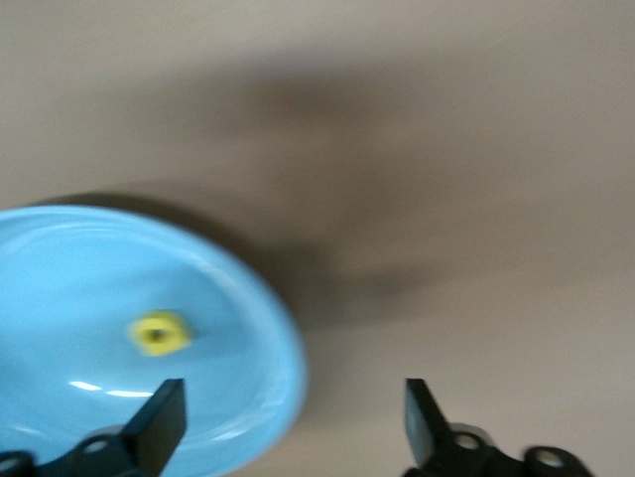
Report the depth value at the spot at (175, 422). 14cm.
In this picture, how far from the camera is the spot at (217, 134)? 17cm.
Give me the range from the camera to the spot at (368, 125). 18cm.
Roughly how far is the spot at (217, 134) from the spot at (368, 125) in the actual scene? 7cm.
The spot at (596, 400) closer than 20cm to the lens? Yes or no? No.
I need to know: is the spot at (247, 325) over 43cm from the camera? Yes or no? No.
